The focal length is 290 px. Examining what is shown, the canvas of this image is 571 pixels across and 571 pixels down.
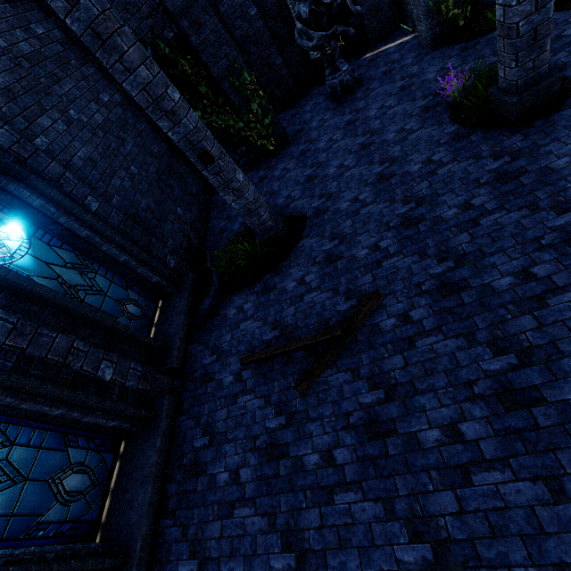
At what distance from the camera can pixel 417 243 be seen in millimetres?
4633

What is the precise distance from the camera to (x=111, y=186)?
629 cm

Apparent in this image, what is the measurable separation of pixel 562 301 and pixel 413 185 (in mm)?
3075

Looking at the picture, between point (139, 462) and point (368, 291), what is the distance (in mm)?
4471

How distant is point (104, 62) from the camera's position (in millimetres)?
3865

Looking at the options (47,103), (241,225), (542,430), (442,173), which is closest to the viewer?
(542,430)

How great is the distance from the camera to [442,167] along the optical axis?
522 centimetres

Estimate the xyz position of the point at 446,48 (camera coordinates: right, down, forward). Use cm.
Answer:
(413, -607, 732)

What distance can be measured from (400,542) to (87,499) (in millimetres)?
4177

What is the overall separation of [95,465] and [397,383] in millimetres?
4597

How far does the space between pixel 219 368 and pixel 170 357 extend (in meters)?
0.94

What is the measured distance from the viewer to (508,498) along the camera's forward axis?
2629 millimetres

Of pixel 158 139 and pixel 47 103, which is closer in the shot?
pixel 47 103

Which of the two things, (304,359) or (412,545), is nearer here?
(412,545)

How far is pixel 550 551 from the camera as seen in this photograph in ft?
7.71

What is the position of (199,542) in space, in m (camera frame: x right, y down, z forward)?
(-1.18, 3.53, 3.91)

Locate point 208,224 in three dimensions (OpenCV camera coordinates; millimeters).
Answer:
(-2507, -1985, 9273)

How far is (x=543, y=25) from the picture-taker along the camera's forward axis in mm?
3930

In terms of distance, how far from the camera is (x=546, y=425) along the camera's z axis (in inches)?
108

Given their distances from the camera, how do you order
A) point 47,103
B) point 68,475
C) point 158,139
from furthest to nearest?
point 158,139 > point 47,103 > point 68,475

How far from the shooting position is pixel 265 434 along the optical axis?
14.0ft

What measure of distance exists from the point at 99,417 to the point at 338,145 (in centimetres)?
778

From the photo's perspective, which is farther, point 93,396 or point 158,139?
point 158,139
